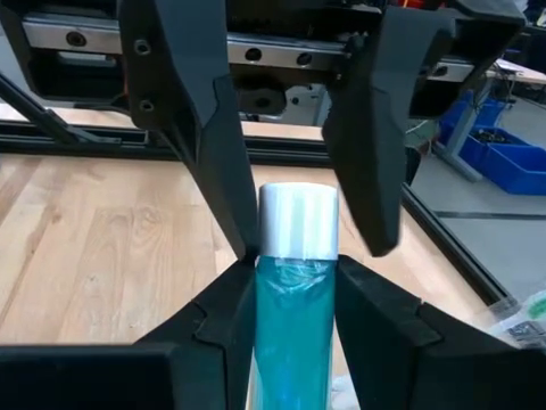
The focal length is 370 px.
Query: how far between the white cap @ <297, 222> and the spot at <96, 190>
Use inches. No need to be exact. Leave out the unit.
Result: 18
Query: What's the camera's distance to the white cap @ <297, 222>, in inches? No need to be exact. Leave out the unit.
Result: 4
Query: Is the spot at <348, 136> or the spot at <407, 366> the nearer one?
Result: spot at <407, 366>
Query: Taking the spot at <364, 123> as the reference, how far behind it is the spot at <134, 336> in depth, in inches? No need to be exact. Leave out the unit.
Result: 7
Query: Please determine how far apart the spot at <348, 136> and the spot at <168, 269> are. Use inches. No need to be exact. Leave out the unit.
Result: 12
